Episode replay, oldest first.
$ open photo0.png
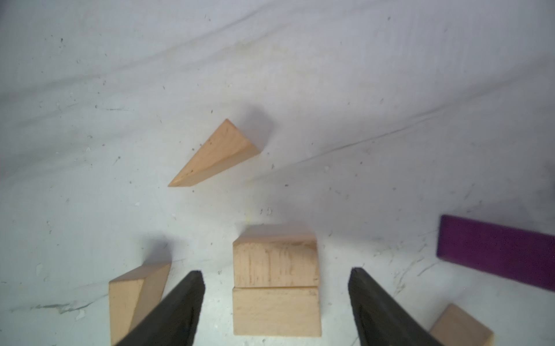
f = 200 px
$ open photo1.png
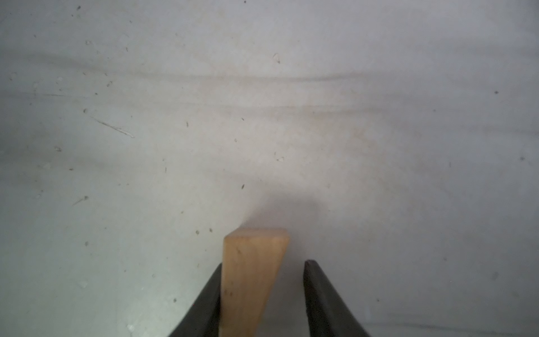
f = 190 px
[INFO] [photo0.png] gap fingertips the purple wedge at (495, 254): 5.5 inches
